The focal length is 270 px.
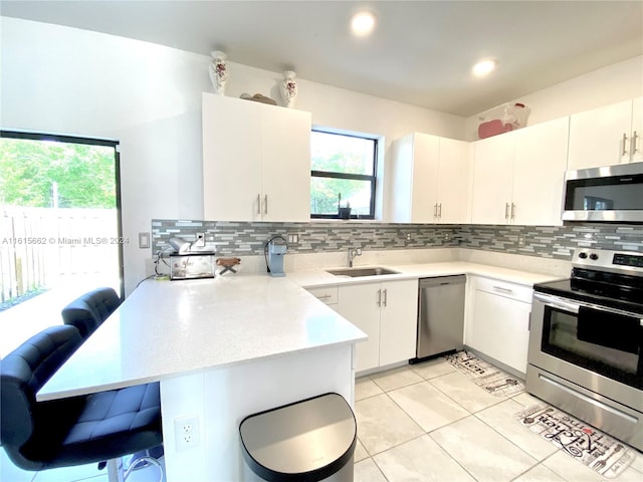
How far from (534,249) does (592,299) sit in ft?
3.37

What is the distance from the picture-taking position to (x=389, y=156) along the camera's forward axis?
297 cm

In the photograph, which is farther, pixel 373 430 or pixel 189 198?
pixel 189 198

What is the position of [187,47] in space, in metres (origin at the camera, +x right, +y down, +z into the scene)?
(-1.04, -1.50, 2.08)

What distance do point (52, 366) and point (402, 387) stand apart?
2.27 meters

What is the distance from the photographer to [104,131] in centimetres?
196

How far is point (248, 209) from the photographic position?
2.11 meters

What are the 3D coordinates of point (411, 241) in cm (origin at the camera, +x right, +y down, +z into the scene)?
(108, 1, 323)

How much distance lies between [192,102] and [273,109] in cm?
68

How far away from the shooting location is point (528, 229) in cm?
279

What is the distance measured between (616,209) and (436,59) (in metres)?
1.72

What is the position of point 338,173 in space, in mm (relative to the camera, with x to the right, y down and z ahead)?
(175, -715, 2830)

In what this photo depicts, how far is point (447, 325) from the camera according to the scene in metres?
2.69

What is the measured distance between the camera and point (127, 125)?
2.01 meters

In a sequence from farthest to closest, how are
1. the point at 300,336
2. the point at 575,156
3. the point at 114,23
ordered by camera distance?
the point at 575,156
the point at 114,23
the point at 300,336

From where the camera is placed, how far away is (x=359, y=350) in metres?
2.31

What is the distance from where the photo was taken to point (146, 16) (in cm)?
174

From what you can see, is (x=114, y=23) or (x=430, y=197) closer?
(x=114, y=23)

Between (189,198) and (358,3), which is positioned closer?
(358,3)

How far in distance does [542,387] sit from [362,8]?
118 inches

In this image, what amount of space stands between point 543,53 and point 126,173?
3.32 meters

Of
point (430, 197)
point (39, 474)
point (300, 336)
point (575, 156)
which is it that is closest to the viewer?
point (300, 336)

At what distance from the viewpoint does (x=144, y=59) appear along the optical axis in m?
2.03
